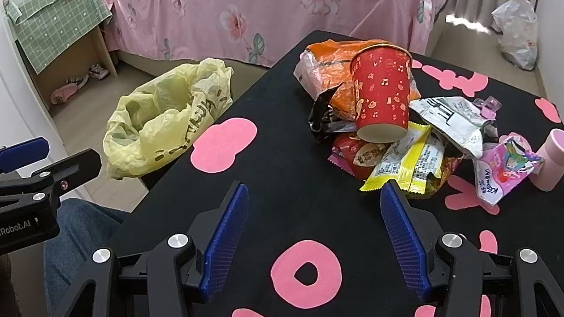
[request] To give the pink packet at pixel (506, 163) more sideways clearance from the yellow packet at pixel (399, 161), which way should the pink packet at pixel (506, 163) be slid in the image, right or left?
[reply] right
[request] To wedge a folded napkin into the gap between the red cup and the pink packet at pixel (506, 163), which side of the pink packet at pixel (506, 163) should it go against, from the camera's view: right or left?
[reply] left
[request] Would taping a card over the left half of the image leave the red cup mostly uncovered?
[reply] yes
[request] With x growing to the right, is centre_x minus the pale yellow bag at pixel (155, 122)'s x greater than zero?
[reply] yes
